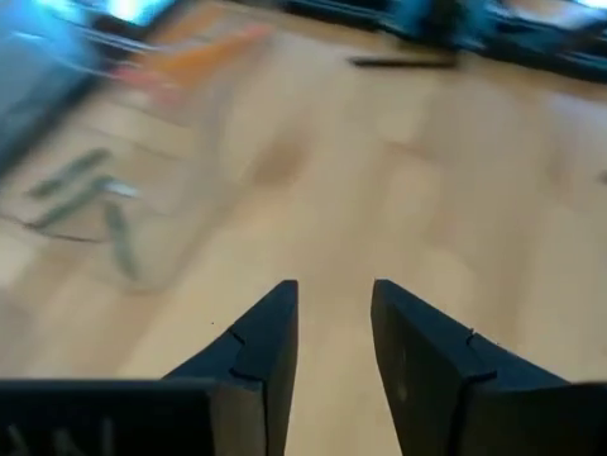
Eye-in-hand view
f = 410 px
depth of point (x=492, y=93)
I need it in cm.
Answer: It's 49.6 cm away.
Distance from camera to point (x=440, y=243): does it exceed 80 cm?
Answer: no
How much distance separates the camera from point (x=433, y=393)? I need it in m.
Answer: I'd estimate 0.070 m.
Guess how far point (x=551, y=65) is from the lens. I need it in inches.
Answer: About 20.0 in from the camera.
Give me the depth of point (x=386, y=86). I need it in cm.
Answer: That's 50.4 cm.
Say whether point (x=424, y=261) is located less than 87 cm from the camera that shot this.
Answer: yes
